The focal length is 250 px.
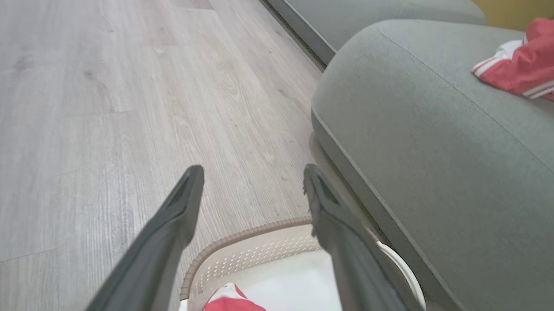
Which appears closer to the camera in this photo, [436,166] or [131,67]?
[436,166]

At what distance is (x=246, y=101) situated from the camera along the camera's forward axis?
742 millimetres

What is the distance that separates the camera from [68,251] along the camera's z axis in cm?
38.9

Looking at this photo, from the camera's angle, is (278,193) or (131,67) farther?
(131,67)

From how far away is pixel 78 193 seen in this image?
0.45 meters

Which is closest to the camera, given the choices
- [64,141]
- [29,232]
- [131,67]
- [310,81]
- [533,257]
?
[533,257]

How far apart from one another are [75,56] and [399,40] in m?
0.82

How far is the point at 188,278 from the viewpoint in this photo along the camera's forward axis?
0.29 m

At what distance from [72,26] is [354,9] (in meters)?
0.90

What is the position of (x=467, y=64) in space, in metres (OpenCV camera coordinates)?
(0.301, -0.145, 0.402)

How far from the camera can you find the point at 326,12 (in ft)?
2.84

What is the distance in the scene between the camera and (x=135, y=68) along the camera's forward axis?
69.2 cm

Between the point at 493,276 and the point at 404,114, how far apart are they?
260 mm

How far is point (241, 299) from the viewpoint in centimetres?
29.8

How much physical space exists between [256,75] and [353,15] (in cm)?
35.6

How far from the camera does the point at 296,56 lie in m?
1.00

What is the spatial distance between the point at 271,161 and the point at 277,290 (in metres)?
0.30

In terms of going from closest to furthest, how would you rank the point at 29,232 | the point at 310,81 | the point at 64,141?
the point at 29,232, the point at 64,141, the point at 310,81

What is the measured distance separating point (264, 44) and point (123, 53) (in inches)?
20.38

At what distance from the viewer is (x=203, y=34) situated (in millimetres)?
909

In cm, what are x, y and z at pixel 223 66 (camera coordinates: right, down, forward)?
(-17.9, -29.8, 82.0)

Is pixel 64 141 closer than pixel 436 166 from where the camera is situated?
No

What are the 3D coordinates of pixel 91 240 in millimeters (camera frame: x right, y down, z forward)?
(-314, 144, 408)
